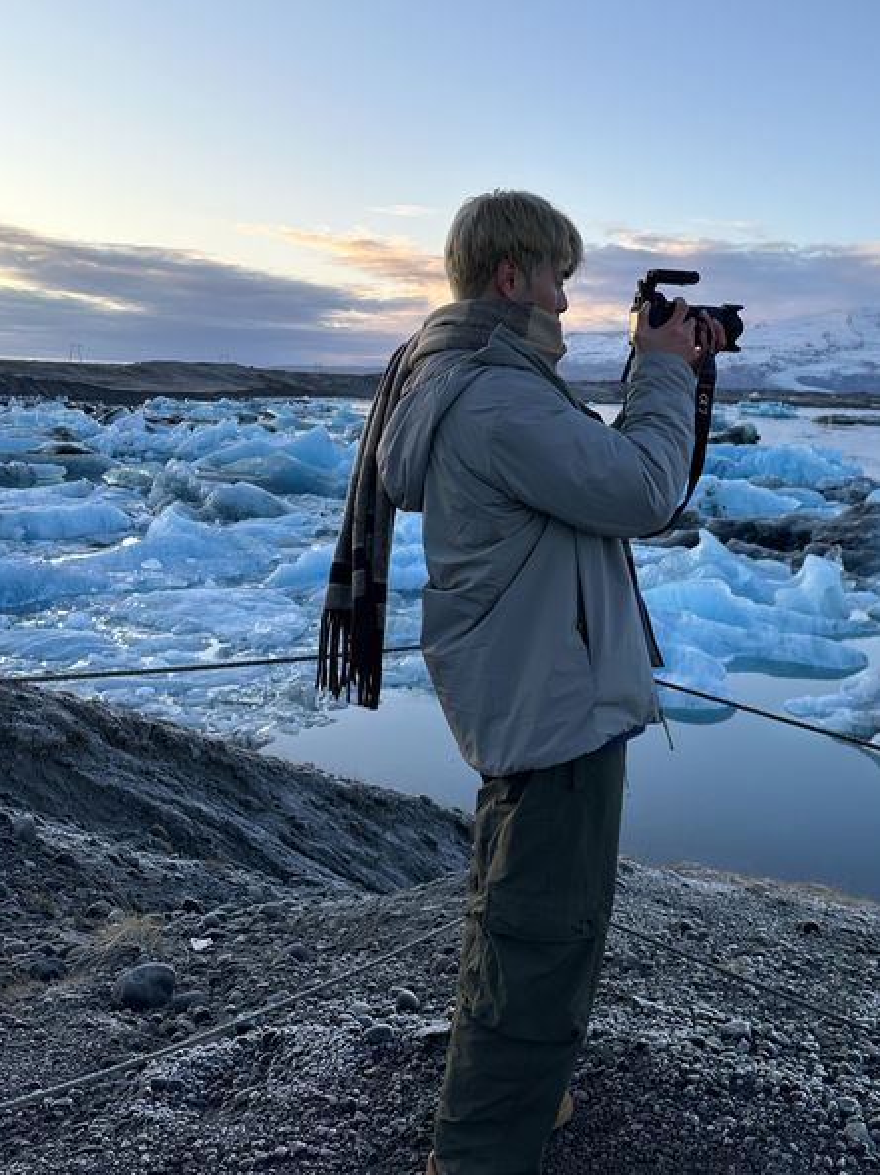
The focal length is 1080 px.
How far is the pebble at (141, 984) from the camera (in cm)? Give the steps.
Endpoints: (114, 986), (176, 986)
True size: about 13.1 cm
Size in the image = 176 - 114 = 62 px
Distance from the camera = focal length * true size / size in the image = 1080 * 13.1 / 62 = 228.2 cm
